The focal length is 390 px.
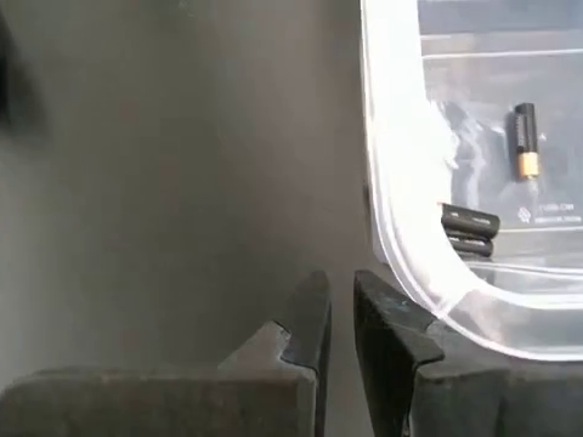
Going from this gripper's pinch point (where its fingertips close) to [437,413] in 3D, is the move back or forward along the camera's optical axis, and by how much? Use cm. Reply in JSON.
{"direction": "back", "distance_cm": 5.5}

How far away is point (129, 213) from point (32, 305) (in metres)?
0.077

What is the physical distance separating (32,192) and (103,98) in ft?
0.240

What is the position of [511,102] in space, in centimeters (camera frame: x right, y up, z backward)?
(13.5, 7.1, -24.0)

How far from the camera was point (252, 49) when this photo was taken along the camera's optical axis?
256 millimetres

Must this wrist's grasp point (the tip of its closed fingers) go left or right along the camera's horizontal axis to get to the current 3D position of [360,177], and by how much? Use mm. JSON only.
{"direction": "right", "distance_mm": 29}

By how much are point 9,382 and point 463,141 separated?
0.298m

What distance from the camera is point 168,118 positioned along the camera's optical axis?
0.821 feet

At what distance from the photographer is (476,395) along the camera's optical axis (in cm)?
4.5

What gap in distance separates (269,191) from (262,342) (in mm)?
175

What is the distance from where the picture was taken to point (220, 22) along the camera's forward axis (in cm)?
26.2

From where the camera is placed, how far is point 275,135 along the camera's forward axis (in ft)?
0.801

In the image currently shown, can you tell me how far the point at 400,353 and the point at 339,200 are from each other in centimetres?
17.0

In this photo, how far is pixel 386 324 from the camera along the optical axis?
2.93 inches

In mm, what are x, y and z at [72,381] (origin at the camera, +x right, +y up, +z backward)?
(-20, -15, -36)

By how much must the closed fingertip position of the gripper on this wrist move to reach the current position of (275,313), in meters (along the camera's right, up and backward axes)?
(-0.021, -0.034, -0.114)

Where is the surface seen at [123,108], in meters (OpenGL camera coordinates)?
(-0.107, 0.070, -0.253)

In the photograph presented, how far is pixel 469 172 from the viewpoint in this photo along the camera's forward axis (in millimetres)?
233

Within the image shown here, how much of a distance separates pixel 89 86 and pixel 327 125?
15.6 centimetres

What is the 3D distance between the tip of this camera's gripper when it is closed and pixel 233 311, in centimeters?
12.9

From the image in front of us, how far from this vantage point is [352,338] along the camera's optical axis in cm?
21.9

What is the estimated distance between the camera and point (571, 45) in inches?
9.66
